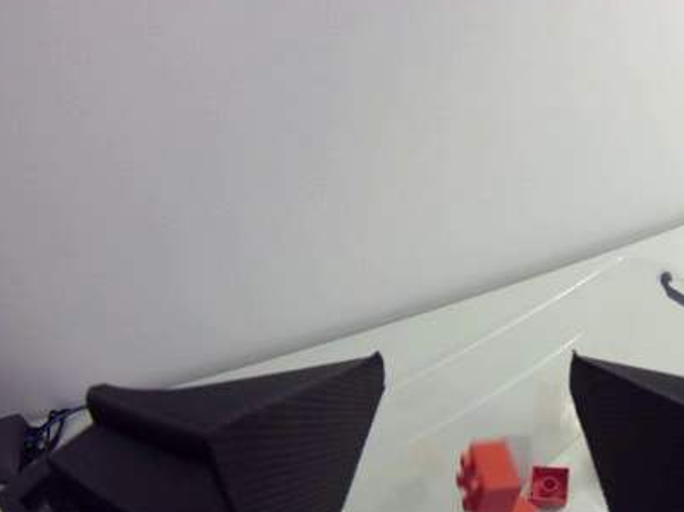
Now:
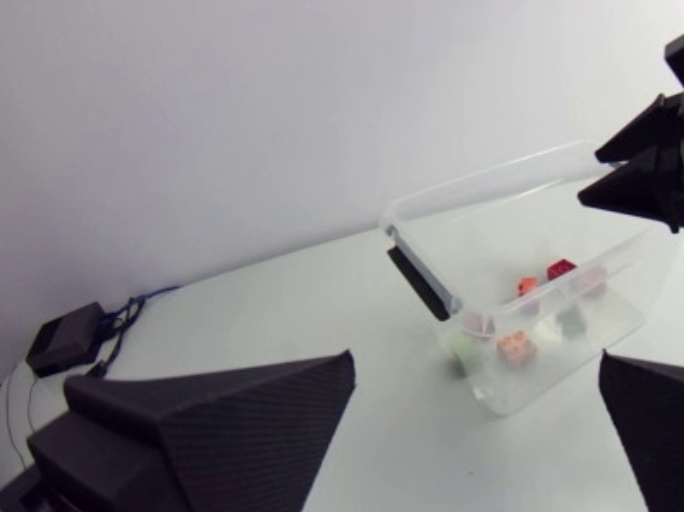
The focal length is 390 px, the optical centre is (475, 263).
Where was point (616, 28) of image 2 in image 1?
[640, 47]
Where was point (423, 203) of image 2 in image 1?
hidden
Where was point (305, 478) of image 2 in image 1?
on the gripper
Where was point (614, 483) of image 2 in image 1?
out of view
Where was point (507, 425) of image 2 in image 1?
out of view
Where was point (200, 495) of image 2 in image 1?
on the gripper
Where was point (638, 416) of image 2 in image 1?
on the gripper
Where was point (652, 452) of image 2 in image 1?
on the gripper
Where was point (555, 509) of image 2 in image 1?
out of view
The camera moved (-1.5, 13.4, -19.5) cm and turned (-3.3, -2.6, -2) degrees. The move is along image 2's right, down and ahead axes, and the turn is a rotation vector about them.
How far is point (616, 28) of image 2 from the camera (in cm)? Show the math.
Same point in image 1: (640, 47)
Lens distortion: too large to triangulate
Estimated depth ≈ 58.8 cm
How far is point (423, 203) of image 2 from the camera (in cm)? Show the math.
Same point in image 1: hidden, so can't triangulate
Estimated depth ≈ 37.5 cm
